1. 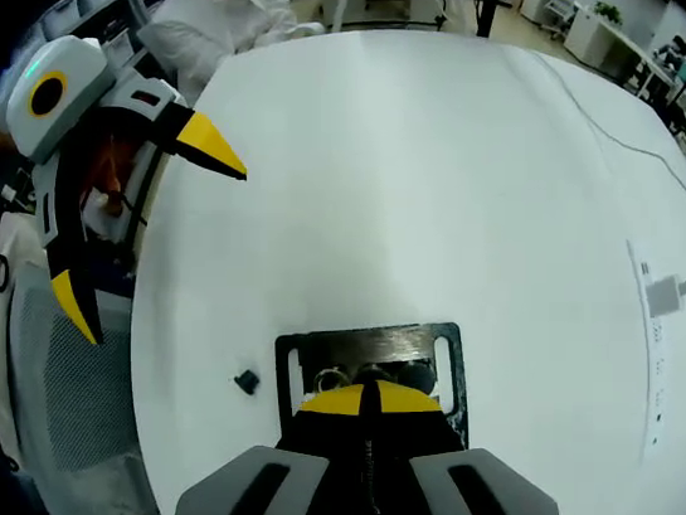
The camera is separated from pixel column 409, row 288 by 20 centimetres.
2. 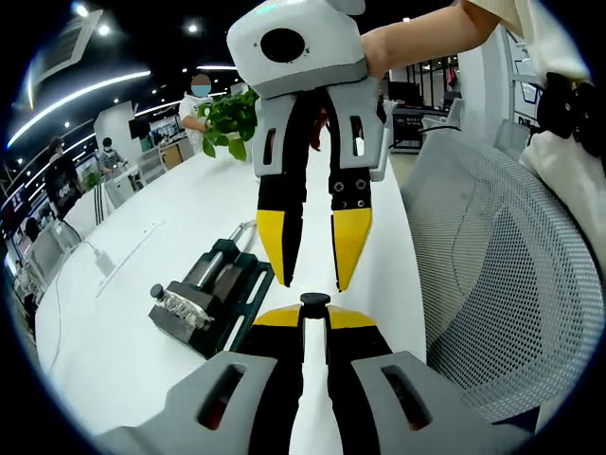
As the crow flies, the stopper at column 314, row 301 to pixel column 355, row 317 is 3 centimetres.
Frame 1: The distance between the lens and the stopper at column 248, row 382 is 18 centimetres.
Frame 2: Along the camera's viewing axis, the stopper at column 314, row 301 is 12 centimetres out.
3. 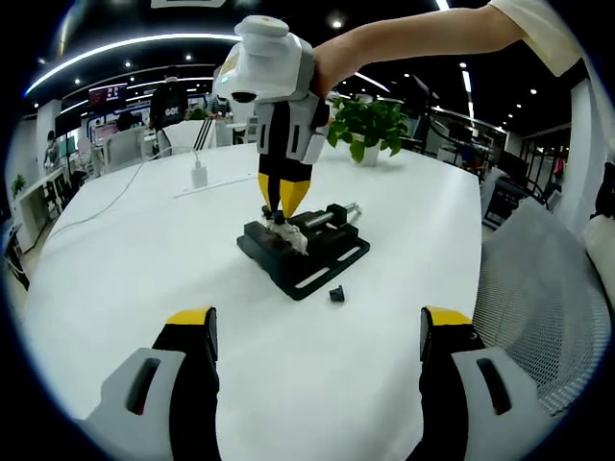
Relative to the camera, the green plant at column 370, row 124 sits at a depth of 71 centimetres.
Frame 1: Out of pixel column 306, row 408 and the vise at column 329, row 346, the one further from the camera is the vise at column 329, row 346.
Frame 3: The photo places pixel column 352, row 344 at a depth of 16 centimetres.
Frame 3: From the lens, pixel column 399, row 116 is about 70 centimetres away.
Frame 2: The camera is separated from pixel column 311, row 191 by 44 centimetres.
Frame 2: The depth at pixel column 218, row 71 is 410 centimetres.
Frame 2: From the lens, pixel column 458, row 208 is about 22 centimetres away.
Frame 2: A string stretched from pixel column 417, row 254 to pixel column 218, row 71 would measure 640 centimetres.
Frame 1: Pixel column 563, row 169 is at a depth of 22 centimetres.
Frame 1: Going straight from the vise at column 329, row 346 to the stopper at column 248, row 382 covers 8 centimetres.
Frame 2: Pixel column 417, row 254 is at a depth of 27 centimetres.
